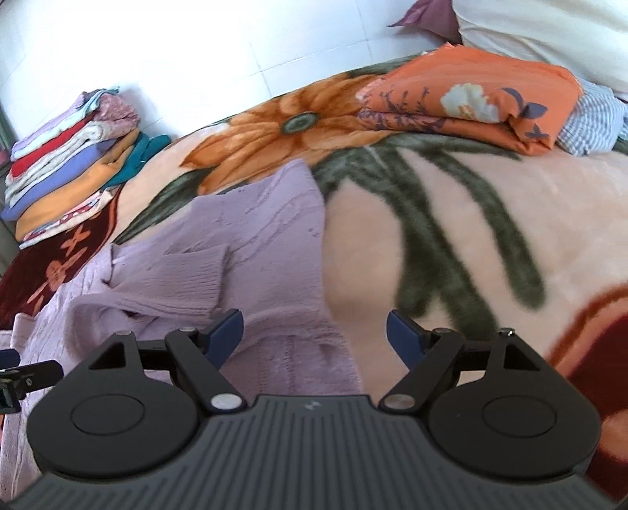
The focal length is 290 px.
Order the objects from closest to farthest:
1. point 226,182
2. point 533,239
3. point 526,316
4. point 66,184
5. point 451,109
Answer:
point 526,316 < point 533,239 < point 451,109 < point 226,182 < point 66,184

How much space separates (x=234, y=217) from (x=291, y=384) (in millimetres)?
199

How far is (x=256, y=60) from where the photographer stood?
0.713 metres

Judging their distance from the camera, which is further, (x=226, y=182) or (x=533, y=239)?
(x=226, y=182)

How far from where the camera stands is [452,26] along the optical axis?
0.556 metres

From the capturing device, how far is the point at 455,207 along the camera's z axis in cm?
22.7

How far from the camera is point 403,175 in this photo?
286mm

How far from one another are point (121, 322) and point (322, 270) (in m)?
0.185

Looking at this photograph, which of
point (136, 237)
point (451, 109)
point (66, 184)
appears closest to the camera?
point (451, 109)

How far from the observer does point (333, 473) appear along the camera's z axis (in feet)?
0.122

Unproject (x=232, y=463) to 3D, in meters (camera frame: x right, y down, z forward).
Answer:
(-0.014, 0.037, 0.038)

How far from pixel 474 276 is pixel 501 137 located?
0.177 meters

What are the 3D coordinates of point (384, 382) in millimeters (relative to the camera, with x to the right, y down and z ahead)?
(43, 83, 161)

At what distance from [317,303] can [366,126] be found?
1.127 ft

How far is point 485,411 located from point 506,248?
0.605 feet

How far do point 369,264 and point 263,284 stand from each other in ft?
0.266

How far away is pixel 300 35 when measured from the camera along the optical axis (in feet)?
2.253

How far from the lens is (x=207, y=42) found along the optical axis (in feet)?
2.097

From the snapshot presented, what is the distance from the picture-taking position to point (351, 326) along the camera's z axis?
193 millimetres

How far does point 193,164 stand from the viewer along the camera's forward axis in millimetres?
573

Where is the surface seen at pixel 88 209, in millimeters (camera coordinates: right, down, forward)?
(-569, -91, 572)

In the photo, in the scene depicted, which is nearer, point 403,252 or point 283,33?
point 403,252
